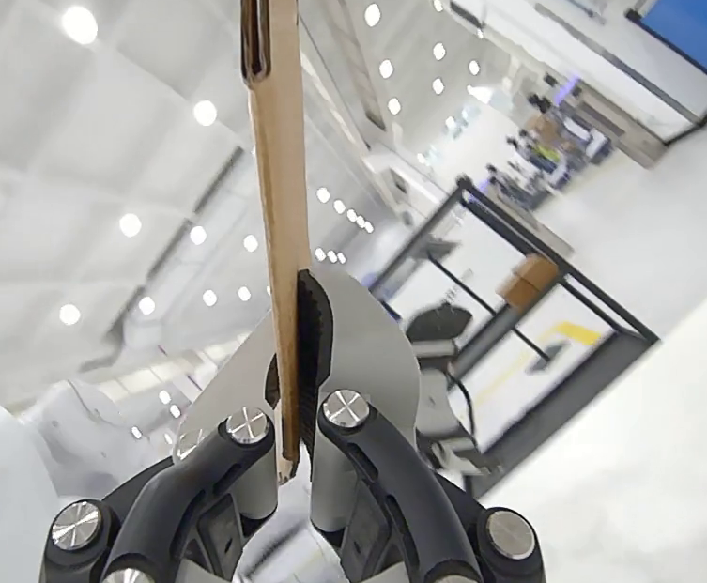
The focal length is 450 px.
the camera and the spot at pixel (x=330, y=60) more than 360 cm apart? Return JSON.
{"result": true}

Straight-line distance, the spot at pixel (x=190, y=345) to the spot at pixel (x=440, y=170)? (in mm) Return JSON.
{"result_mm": 4672}

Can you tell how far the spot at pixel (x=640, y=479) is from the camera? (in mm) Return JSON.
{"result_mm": 449}

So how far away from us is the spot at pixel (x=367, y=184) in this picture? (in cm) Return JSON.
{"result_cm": 668.0}

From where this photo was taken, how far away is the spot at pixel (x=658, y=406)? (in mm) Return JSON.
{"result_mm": 514}

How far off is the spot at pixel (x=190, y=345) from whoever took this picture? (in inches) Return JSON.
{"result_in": 271.1}

